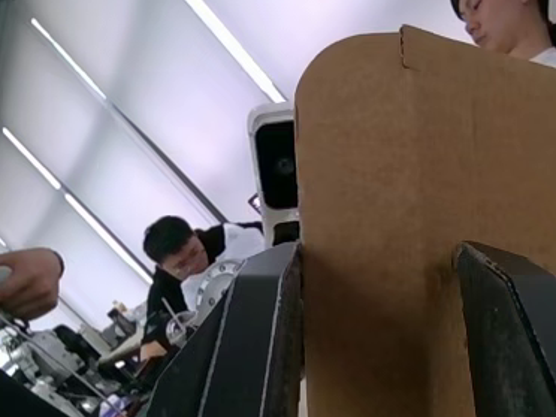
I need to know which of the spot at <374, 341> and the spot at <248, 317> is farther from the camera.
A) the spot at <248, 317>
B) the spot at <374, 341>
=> B) the spot at <374, 341>
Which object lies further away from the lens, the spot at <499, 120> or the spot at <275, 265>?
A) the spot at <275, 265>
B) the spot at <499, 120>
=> B) the spot at <499, 120>
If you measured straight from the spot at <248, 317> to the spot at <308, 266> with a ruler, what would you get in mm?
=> 30 millimeters
